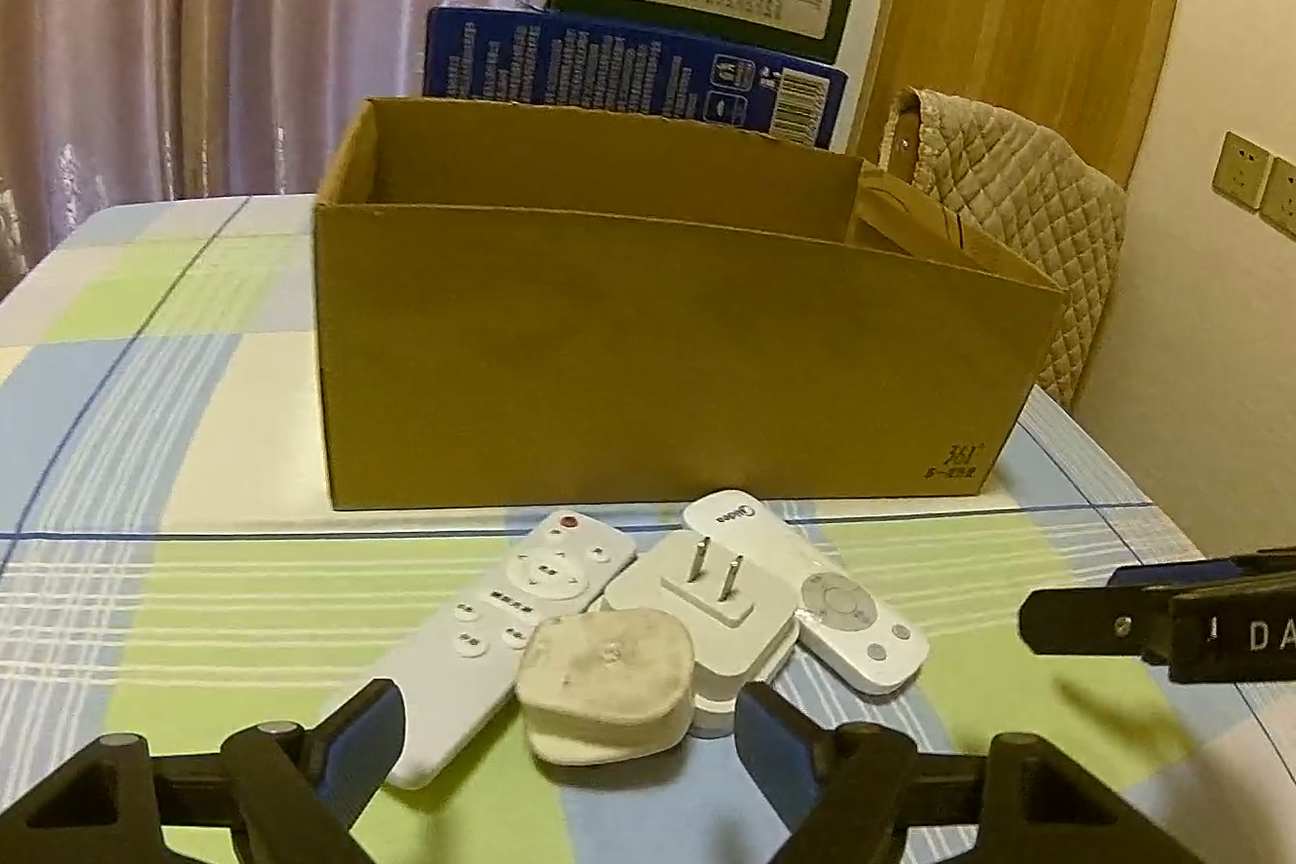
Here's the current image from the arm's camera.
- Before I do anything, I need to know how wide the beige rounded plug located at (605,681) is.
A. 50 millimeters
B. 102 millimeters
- A
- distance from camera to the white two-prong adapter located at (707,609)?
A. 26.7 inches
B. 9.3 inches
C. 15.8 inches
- B
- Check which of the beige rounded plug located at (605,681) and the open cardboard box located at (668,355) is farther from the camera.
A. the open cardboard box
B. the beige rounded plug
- A
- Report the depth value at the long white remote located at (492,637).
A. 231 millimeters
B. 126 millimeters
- A
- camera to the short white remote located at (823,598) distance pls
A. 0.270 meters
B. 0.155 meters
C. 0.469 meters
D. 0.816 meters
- A
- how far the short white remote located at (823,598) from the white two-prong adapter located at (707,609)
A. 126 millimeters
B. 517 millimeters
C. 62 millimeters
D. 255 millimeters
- C
